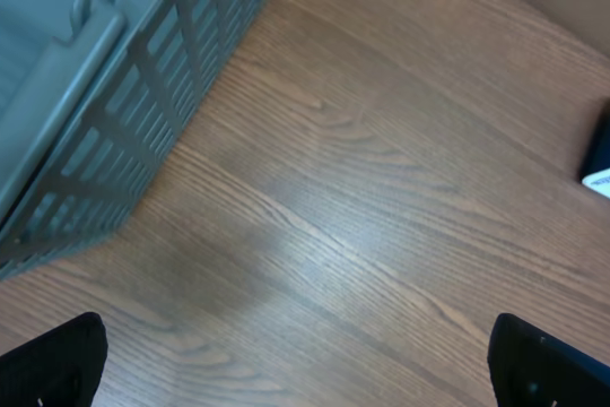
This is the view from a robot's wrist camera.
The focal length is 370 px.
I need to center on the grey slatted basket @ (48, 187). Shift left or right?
Left
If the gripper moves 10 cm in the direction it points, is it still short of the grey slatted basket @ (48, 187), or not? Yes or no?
No
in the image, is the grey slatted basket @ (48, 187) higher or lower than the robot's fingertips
Higher
